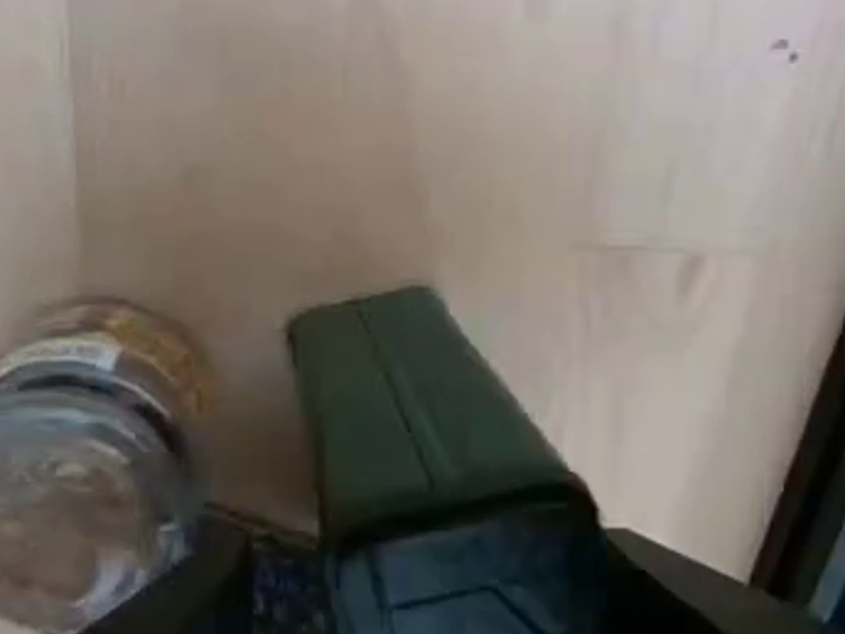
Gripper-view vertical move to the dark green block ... up
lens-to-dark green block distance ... 80 mm
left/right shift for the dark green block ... right by 2 mm
